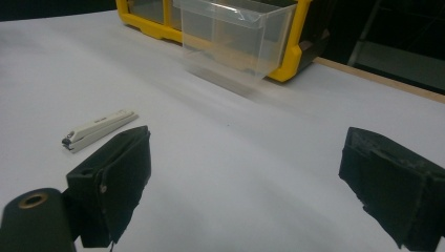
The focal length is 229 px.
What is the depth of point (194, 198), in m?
0.171
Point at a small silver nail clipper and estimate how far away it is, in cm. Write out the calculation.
Location: (97, 128)
Edges: (63, 146), (131, 110)
Span in the image = √((131 - 63)² + (146 - 110)²) = 77 px
True span ≈ 6.8 cm
Distance from the camera = focal length · true span / span in the image = 229 · 6.8 / 77 = 20.2 cm
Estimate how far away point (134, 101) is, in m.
0.264
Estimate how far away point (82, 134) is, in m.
0.197
